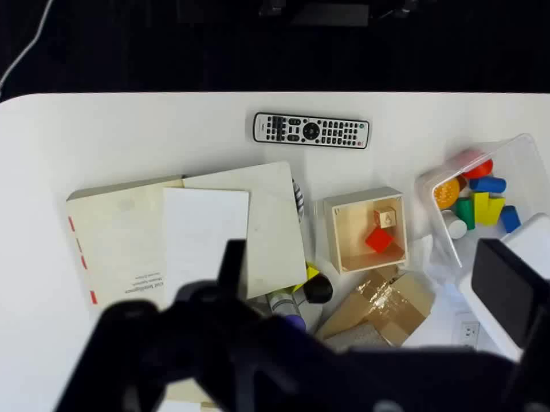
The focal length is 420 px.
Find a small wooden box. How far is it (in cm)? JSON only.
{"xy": [349, 208], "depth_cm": 79.6}
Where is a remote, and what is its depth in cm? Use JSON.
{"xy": [290, 129], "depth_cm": 72.6}
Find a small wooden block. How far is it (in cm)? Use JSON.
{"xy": [384, 215], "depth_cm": 77.8}
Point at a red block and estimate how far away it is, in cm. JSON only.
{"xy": [380, 239], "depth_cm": 78.9}
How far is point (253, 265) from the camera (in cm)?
73.9
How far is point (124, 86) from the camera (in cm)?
138.9
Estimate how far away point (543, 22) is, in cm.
154.0
